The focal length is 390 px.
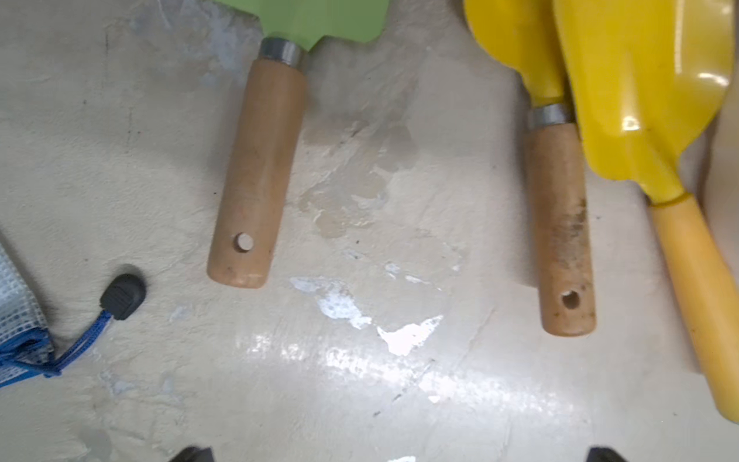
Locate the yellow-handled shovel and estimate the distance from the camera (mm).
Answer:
(654,86), 156 mm

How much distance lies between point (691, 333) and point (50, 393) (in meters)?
0.294

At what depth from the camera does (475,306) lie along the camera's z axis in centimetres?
18.1

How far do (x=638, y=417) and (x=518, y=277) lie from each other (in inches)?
3.91

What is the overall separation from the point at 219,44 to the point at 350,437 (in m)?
0.174

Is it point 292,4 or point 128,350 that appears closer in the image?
point 292,4

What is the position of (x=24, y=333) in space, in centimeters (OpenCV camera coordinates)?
(-14.1, 4.0, 17.3)

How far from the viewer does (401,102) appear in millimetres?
163

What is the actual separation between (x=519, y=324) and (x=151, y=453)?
0.615ft

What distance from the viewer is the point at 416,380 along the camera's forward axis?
18.8cm

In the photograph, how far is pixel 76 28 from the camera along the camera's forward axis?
0.161 m

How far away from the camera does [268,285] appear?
17.9 centimetres

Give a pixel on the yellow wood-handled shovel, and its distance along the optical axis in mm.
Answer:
(560, 209), 147 mm

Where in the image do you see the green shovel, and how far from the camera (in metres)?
[262, 165], 0.144 metres

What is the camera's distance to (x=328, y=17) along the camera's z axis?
15.3 centimetres

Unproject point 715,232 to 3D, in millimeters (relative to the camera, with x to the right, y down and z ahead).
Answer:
(148, 1, 156)

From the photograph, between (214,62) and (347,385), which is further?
(347,385)

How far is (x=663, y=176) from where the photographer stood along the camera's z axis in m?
0.158

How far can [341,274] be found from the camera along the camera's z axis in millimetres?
178

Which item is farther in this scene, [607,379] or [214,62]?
[607,379]
